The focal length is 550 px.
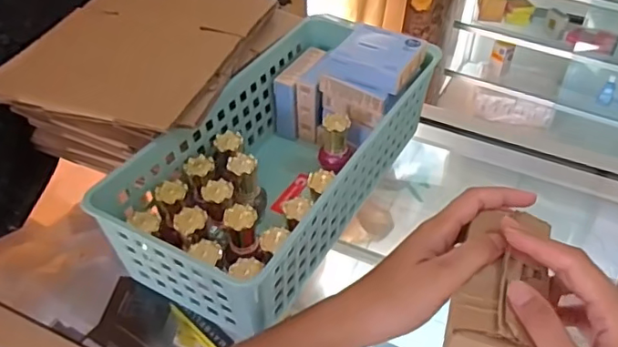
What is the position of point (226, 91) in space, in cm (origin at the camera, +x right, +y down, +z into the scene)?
(-6.5, -6.5, 44.7)

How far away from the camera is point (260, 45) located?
48.5 cm

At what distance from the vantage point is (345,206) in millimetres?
416

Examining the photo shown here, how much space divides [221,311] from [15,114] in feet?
0.854

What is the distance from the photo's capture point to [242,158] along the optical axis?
0.428 metres

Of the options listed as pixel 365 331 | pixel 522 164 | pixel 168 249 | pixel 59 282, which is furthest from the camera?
pixel 522 164

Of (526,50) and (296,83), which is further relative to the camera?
(526,50)

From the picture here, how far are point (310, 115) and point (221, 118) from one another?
87mm

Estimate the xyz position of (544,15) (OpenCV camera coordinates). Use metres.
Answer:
(0.743, -0.500, 1.687)

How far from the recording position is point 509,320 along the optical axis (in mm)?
293

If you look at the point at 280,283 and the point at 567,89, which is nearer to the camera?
the point at 280,283

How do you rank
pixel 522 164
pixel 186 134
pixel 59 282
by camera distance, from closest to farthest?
pixel 186 134, pixel 59 282, pixel 522 164

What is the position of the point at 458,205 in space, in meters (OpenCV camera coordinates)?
(0.095, 0.020, 0.344)

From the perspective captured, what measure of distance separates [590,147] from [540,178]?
9.60 inches

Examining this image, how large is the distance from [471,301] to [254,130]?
26.1cm

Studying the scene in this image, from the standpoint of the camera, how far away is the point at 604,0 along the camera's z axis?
60.70 inches

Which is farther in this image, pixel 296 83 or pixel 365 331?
pixel 296 83

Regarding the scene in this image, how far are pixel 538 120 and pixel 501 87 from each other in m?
0.173

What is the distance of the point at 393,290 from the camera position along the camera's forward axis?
319 mm

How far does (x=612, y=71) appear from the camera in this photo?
1.650 meters

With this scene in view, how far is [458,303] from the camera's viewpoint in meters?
0.317

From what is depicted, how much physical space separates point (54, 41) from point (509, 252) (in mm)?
394

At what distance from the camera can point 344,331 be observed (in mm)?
317
